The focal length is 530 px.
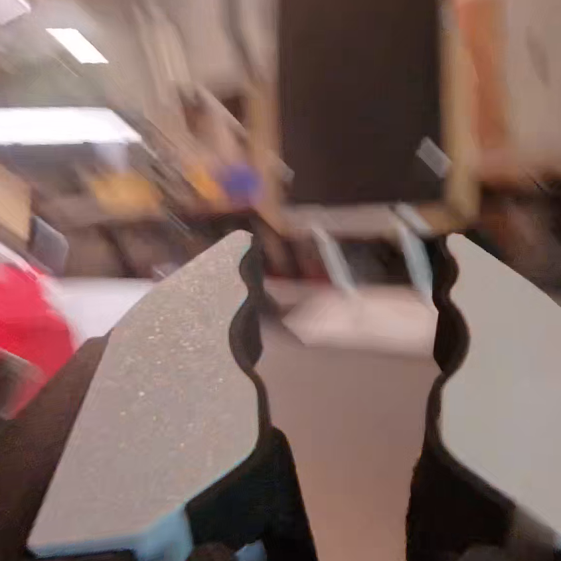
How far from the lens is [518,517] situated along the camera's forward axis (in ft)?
0.203

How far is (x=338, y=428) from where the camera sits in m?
0.540

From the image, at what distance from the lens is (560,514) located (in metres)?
0.061

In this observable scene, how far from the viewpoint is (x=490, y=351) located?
0.086 metres

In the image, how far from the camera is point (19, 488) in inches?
2.87

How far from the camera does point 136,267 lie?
12.452 feet

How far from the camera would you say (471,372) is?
0.083 meters

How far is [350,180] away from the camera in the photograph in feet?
2.315

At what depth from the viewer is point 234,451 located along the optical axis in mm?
74
